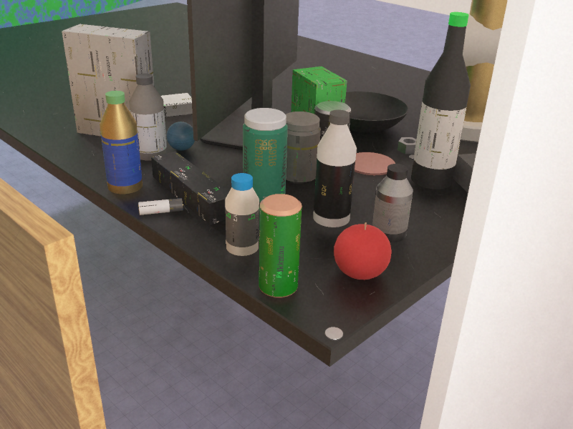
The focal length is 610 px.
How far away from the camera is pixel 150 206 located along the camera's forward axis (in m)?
0.99

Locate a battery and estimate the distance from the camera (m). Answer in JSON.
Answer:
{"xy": [160, 206], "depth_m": 0.991}

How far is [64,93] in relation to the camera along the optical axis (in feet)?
4.88

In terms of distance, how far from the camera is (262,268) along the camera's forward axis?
2.637ft

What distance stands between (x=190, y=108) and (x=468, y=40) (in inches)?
24.06

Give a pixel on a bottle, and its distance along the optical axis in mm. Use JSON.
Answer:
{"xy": [443, 111], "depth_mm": 1036}

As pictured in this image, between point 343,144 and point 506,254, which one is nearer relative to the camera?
point 506,254

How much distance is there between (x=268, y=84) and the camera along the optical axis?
126.8 centimetres

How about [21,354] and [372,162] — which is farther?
[372,162]

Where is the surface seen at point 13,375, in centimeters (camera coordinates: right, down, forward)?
(-25.4, 15.0, 57.0)

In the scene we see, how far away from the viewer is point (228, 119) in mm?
1345

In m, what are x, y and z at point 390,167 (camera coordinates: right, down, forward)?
(0.156, -0.070, 0.915)

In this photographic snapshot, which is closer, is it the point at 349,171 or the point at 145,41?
the point at 349,171

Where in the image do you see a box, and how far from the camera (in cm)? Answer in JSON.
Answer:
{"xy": [177, 104], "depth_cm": 137.0}

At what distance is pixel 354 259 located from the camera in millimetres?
821

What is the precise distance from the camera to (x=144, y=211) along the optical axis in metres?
0.99

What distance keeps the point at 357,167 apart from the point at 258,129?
26.8 cm

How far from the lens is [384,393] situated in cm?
157.3

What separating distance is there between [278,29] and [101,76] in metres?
0.40

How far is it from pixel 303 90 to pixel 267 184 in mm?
253
